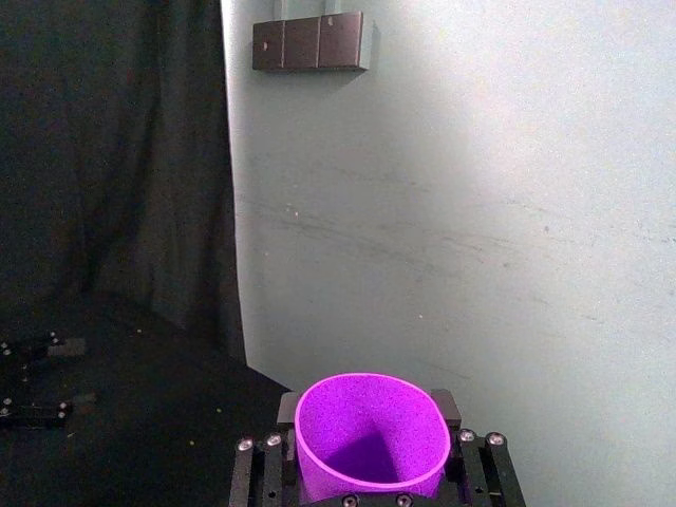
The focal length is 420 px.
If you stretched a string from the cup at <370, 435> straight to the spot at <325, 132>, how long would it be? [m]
0.753 m.
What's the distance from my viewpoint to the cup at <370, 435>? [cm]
15.3 cm.
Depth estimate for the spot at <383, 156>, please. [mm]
771 mm.
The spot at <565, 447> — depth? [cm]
68.4 cm.
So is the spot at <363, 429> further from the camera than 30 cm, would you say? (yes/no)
No.
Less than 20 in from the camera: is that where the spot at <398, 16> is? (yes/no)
No.
